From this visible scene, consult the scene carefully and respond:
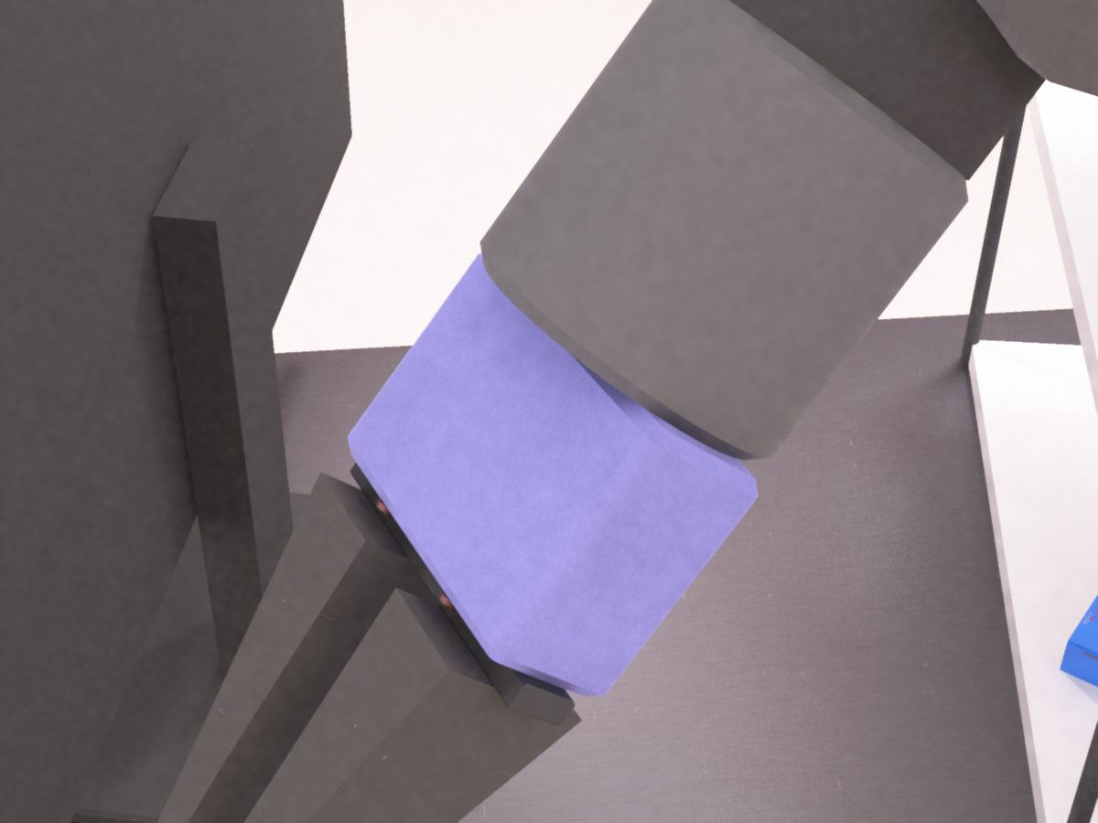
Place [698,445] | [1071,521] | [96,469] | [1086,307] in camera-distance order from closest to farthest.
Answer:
1. [698,445]
2. [96,469]
3. [1086,307]
4. [1071,521]

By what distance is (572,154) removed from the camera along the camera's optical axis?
1.175 feet

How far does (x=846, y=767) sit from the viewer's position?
2.918 ft

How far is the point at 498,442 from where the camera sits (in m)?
0.374

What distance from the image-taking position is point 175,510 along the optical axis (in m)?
0.810

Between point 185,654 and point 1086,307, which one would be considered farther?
point 185,654

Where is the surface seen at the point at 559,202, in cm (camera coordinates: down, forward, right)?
(-3.9, 35.5, 0.2)

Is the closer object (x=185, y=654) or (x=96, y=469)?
(x=96, y=469)

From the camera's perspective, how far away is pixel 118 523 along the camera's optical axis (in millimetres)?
737

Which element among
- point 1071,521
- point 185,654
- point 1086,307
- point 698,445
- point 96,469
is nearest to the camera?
point 698,445

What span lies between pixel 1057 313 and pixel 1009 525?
0.698ft

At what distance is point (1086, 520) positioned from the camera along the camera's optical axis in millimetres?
996

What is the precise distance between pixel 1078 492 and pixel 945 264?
1.257 metres

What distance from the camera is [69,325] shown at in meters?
0.662

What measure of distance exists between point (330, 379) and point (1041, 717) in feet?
1.451

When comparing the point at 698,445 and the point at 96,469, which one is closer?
the point at 698,445

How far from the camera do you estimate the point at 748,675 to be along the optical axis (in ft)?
3.058

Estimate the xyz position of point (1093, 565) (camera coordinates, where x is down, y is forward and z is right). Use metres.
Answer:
(0.078, 0.971, 0.277)

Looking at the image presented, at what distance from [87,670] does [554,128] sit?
180.6 cm

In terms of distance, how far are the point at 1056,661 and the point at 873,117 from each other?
0.636m

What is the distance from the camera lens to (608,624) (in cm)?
36.1

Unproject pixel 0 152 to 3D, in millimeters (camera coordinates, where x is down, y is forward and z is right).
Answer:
(-80, 587, -168)

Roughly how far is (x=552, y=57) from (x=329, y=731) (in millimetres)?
2279
